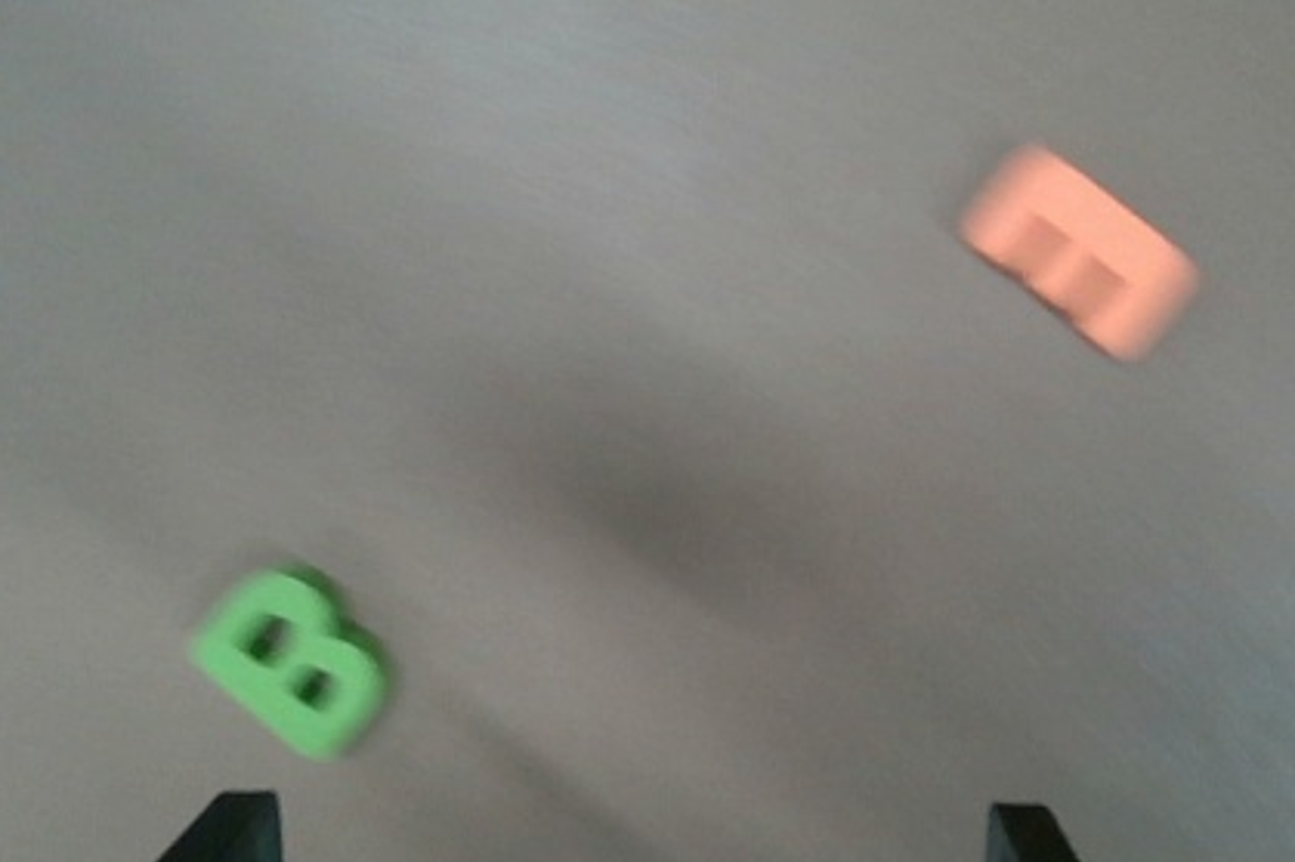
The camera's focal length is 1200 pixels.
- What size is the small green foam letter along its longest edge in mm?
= 33
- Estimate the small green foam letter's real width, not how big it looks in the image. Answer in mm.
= 23
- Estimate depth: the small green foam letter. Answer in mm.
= 216
